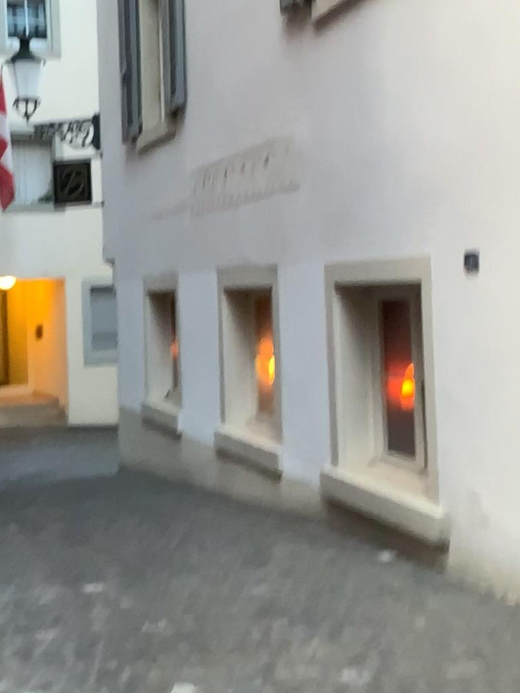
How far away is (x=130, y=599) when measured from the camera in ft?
15.7

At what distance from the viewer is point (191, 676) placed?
3.79 m

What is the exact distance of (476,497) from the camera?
4738mm

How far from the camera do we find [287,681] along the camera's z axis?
3737 millimetres

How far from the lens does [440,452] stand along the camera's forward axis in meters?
5.03

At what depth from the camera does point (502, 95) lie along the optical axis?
14.3ft

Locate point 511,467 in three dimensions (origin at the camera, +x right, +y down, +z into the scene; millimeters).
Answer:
(1005, 479, 4448)

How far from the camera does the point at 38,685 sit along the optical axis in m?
3.62

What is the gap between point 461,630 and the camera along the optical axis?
164 inches

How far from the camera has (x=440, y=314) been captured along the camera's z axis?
4.96m
